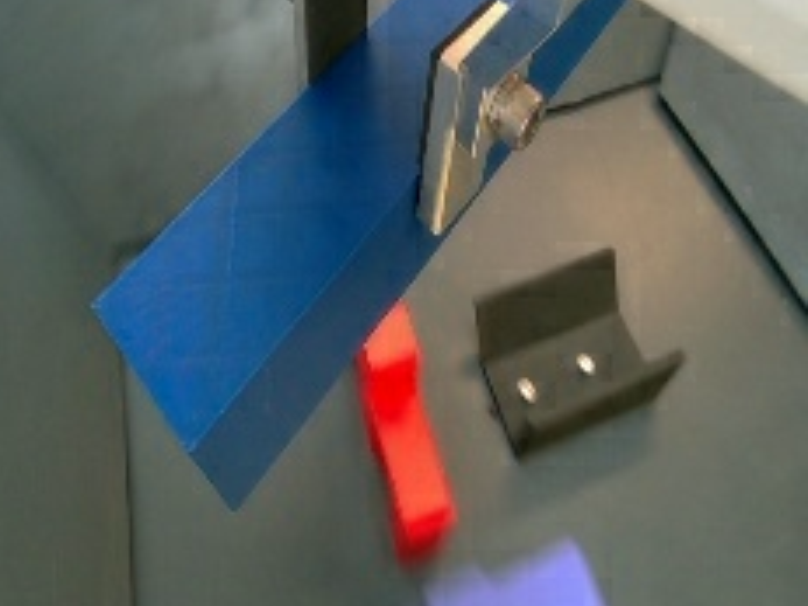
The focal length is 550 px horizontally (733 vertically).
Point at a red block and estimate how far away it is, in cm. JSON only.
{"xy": [424, 509], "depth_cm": 31.9}
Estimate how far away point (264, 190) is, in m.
0.143
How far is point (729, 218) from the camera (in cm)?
49.0
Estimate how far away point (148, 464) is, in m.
0.404
